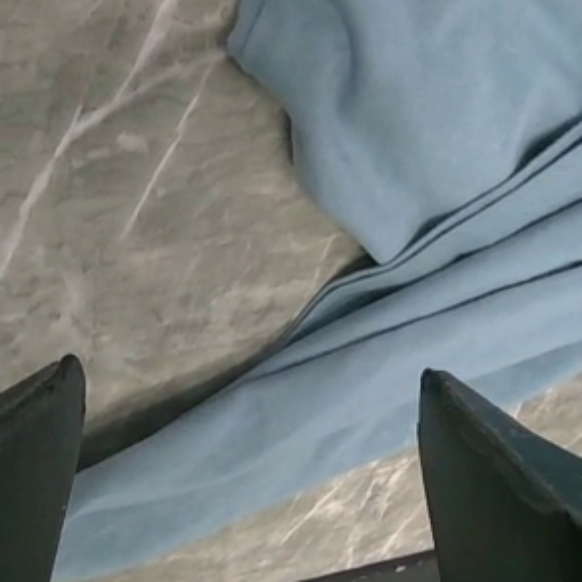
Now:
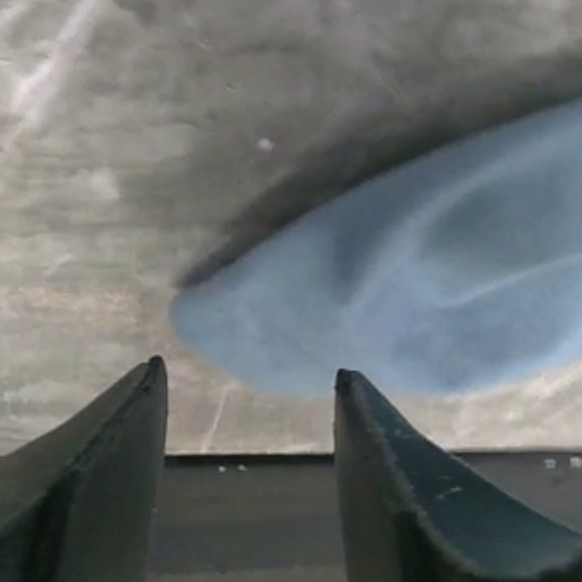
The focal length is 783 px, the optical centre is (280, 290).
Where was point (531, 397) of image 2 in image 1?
[272, 546]
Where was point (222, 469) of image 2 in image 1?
out of view
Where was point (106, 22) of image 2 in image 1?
out of view
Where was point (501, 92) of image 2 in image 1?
[205, 366]
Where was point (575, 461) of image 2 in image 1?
out of view
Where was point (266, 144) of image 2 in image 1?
hidden
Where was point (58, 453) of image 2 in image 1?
on the gripper
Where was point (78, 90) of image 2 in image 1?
out of view
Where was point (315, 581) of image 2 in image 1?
out of view
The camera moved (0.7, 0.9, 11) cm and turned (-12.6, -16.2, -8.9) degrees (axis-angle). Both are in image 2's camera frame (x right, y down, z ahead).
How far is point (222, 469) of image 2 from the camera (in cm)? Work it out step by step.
In image 1: out of view, so can't triangulate
Estimated depth ≈ 25.1 cm
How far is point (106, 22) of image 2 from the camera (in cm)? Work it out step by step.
In image 1: out of view, so can't triangulate
Estimated depth ≈ 13.8 cm
